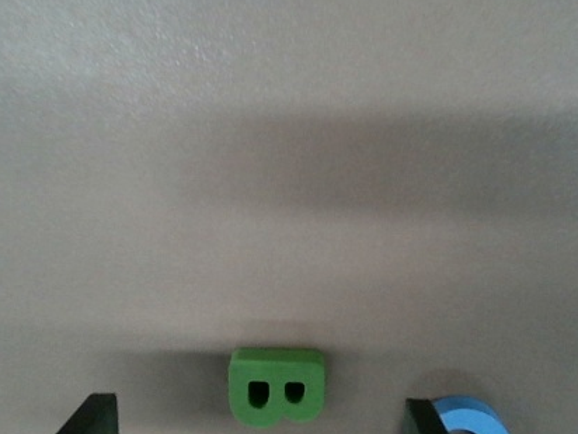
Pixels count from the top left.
point x=498, y=340 depth: 17.8cm
depth at point x=163, y=357: 18.3cm
estimated depth of point x=59, y=186: 17.1cm
camera depth of point x=28, y=54: 16.4cm
